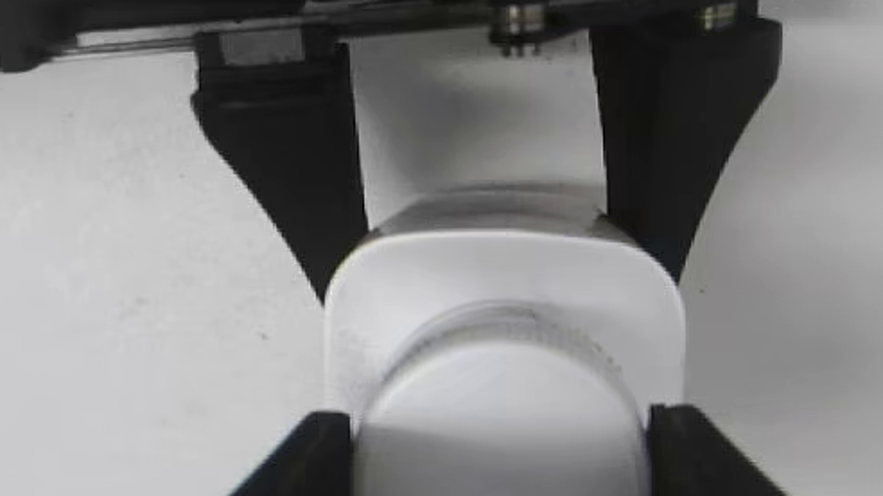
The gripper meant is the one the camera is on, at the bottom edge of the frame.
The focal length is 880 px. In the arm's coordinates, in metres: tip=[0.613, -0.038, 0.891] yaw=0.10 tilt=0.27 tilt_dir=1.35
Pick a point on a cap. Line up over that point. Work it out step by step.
Cap: at (498, 432)
Spot straight below the gripper: (501, 475)
Error right in the image ≈ -0.003 m
Error up in the image ≈ 0.013 m
Image right, in the arm's axes = (cos(yaw), sin(yaw)) = (cos(0.10), sin(0.10)) = (0.995, 0.100)
Image up, in the arm's axes = (-sin(yaw), cos(yaw)) = (-0.100, 0.995)
Move = error right × image right + error up × image up = -0.003 × (0.995, 0.100) + 0.013 × (-0.100, 0.995) = (-0.004, 0.013) m
Target = tip + move = (0.613, -0.038) + (-0.004, 0.013) = (0.609, -0.025) m
Distance to move = √((-0.004)² + 0.013²) = 0.014 m
Lined up before the move (within 0.02 m)? 0.014 < 0.02, so yes
